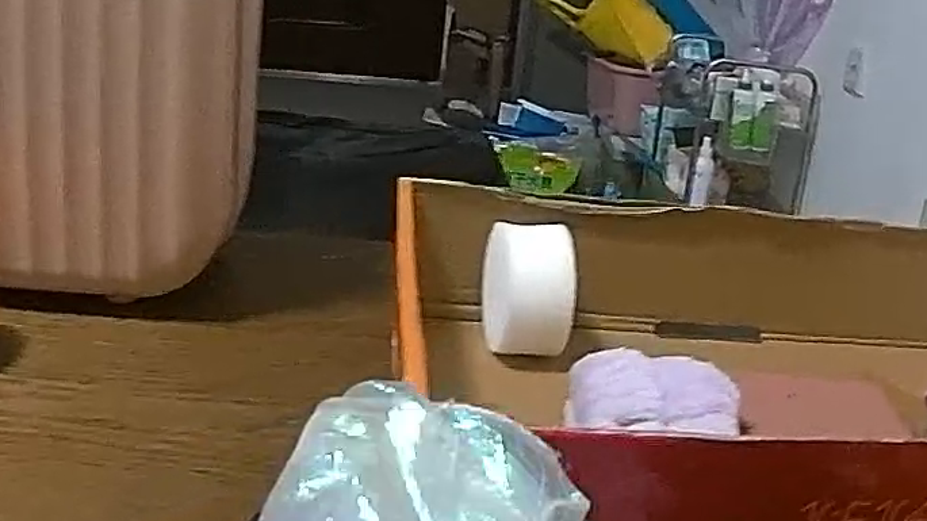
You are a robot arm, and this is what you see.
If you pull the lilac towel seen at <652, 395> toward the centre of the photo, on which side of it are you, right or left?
left
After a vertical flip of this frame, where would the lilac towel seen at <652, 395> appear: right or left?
right
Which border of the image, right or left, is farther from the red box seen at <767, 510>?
left
